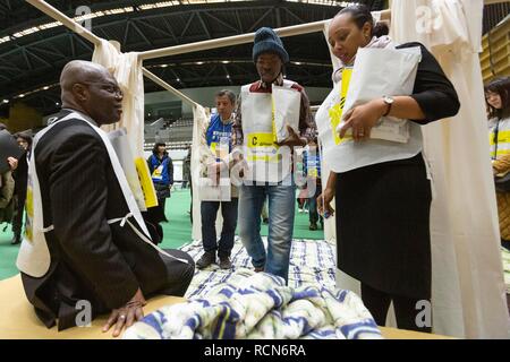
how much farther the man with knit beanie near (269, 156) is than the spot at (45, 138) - 3.6 ft
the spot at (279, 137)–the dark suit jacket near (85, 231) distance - 4.8 ft
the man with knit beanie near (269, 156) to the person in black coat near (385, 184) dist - 3.5 ft
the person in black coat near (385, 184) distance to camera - 4.8 ft
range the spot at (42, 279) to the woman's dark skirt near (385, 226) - 4.4 ft
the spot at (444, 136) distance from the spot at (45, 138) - 6.8 ft
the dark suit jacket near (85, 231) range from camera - 4.0 ft
